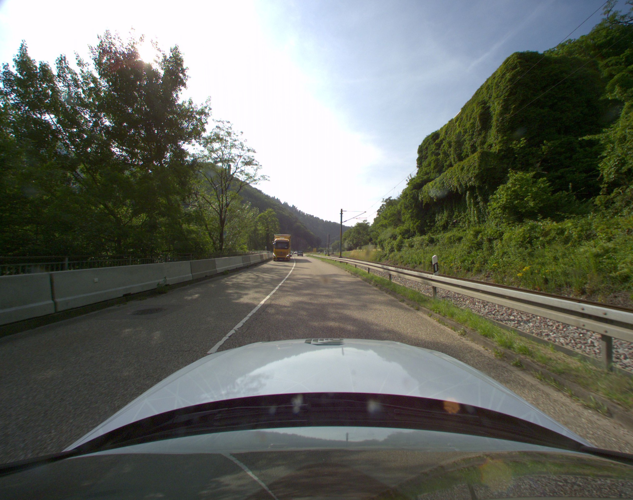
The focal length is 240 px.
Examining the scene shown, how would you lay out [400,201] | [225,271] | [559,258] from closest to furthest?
[559,258] → [225,271] → [400,201]

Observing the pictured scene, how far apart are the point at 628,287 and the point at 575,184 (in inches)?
521

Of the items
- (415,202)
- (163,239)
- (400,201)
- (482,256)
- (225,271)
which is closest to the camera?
(163,239)

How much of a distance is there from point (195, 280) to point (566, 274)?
50.8 ft

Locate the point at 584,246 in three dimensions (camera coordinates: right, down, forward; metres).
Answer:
(9.92, -0.09, 8.91)

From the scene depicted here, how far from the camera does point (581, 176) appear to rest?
14.9 meters

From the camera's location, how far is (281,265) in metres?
24.9

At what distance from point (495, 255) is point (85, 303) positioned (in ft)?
55.6

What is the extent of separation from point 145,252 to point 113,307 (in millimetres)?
4912

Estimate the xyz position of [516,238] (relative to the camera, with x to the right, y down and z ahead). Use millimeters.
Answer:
(9585, -475, 11609)

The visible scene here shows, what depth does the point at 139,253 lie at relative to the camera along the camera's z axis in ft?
31.9

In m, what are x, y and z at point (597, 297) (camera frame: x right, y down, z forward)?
(8.37, 1.48, 7.16)

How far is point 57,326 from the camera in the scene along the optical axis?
16.3 ft

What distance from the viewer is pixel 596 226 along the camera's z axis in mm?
8952

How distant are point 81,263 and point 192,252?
283 inches

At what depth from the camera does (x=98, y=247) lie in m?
8.10

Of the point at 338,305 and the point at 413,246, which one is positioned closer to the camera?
the point at 338,305

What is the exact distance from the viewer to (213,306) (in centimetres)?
677

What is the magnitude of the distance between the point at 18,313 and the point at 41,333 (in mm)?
658

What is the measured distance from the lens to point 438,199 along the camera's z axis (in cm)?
2774

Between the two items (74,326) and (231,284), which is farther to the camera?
(231,284)

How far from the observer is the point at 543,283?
8.85m
